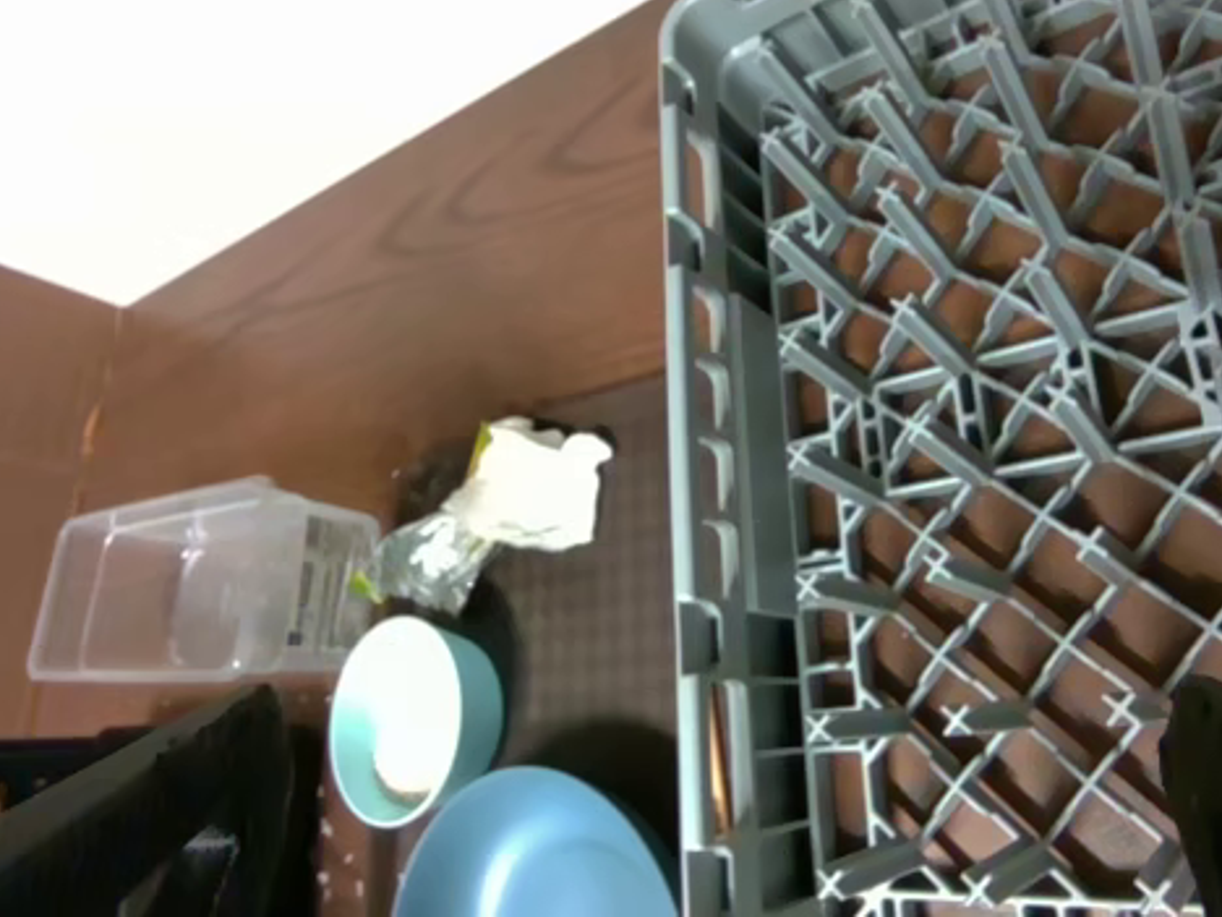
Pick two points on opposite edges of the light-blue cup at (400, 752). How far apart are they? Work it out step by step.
Physical size ≈ 12.4 cm
Opposite edges: (369, 824), (451, 635)
Apparent size = √((451 − 369)² + (824 − 635)²) = 206 px
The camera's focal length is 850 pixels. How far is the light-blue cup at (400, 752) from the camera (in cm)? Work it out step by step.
Distance from the camera = focal length × physical size / apparent size = 850 × 12.4 / 206 = 51.2 cm
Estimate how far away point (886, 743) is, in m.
0.378
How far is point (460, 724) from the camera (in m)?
0.476
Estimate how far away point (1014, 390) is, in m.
0.378
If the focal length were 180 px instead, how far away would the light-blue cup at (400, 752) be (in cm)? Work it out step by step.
Distance from the camera = focal length × physical size / apparent size = 180 × 12.4 / 206 = 10.8 cm
